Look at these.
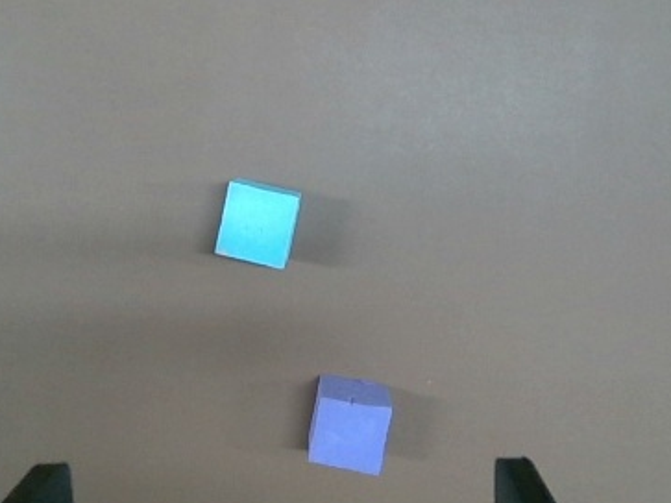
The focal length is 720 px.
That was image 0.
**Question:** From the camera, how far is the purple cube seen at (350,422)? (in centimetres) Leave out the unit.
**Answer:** 60.5

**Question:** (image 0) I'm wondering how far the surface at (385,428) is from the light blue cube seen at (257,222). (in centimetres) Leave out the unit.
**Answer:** 20.1

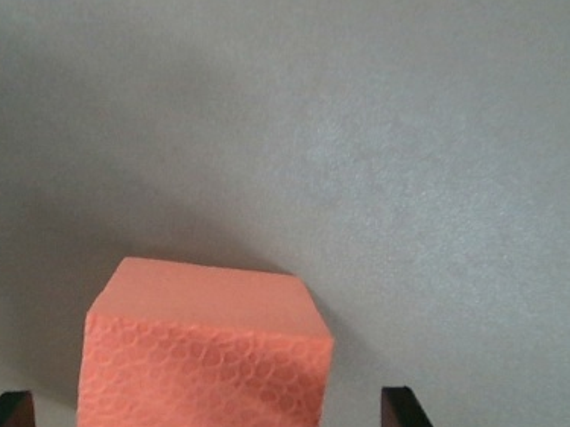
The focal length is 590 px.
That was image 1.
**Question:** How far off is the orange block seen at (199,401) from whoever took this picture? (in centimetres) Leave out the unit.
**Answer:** 14.2

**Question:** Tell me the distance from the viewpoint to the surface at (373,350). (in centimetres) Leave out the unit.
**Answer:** 20.8

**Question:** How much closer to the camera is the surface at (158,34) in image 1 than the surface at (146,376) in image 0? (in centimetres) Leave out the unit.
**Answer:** 47.8

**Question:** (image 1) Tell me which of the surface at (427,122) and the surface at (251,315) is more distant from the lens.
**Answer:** surface at (427,122)

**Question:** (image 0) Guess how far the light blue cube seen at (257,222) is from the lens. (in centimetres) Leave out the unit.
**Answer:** 58.0

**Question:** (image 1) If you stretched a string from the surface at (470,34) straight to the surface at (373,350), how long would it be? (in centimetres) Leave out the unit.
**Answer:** 11.1

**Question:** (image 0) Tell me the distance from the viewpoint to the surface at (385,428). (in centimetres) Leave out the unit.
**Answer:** 60.5

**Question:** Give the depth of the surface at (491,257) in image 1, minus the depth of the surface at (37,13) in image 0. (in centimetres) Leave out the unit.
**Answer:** -40.5

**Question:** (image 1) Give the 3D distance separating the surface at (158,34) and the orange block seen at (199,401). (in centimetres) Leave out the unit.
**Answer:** 11.2

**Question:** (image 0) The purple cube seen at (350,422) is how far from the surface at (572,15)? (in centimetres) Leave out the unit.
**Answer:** 39.6

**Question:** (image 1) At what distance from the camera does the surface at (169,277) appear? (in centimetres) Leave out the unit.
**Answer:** 17.6

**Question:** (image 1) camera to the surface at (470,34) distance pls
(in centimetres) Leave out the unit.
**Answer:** 19.4

